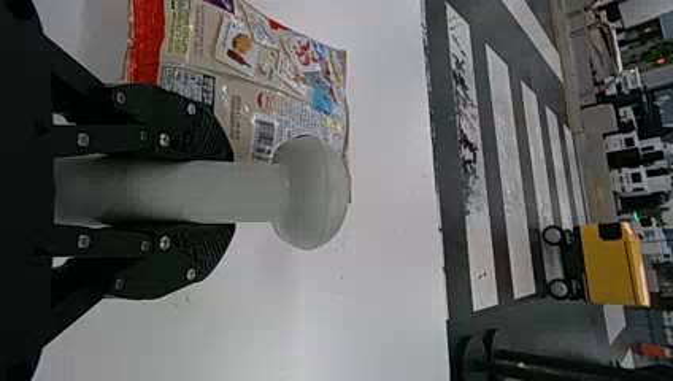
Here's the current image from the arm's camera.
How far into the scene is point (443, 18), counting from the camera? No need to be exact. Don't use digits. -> two hundred fifty-four centimetres
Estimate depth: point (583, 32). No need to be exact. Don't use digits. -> five hundred eighty-five centimetres
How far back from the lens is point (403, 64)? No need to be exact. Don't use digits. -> fifty-four centimetres
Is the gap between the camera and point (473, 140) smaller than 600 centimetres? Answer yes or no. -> yes
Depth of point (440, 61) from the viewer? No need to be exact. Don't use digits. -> two hundred thirty-eight centimetres
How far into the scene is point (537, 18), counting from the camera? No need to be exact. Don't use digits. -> four hundred eighty-nine centimetres
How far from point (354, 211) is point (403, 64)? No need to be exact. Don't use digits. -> twenty-seven centimetres
